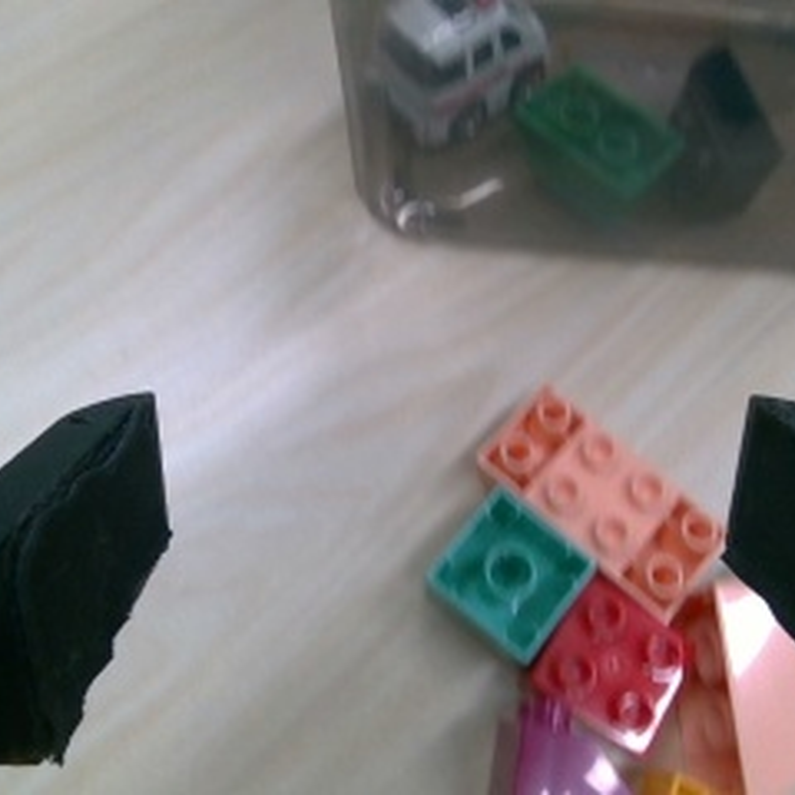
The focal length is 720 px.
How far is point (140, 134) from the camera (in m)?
0.264
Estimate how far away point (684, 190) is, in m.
0.250
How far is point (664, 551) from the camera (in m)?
0.190
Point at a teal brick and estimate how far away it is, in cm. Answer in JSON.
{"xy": [505, 574], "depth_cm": 18.7}
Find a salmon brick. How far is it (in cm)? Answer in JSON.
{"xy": [601, 488], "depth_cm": 19.4}
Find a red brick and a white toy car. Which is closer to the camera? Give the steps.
Red brick: pixel (604, 657), depth: about 17.7 cm
White toy car: pixel (455, 57), depth: about 23.1 cm
Depths: 17.7 < 23.1
Closer to the camera: red brick
